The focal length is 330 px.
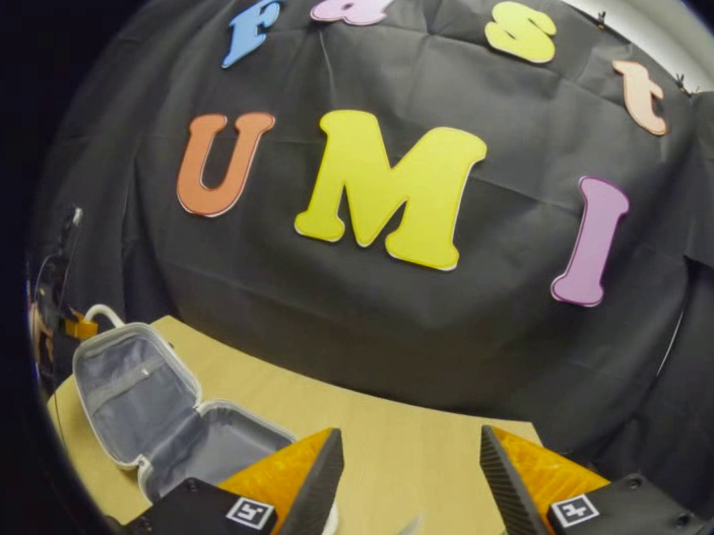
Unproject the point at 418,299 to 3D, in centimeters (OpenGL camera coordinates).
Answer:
(12.1, -7.3, -61.6)

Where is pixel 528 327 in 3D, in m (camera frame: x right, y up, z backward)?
(0.354, -0.140, -0.583)

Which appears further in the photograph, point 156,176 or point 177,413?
point 156,176

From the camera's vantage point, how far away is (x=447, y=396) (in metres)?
0.665

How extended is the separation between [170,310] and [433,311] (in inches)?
30.93

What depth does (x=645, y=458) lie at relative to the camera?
454mm

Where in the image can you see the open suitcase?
(112, 380)

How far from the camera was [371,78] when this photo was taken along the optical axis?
585mm

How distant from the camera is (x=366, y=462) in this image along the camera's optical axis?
477 millimetres

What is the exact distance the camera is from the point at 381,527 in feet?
1.065

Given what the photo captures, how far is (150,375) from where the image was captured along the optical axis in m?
0.486

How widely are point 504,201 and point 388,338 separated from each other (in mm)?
396

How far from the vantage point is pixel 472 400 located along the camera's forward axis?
65.2 centimetres

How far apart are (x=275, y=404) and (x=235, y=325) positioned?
0.269 metres

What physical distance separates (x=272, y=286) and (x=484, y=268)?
45.8 cm

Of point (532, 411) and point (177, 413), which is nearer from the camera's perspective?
point (177, 413)

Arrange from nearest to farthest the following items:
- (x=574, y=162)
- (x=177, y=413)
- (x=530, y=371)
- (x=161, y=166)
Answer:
(x=177, y=413) < (x=574, y=162) < (x=530, y=371) < (x=161, y=166)

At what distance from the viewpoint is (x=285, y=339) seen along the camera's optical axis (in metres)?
0.726
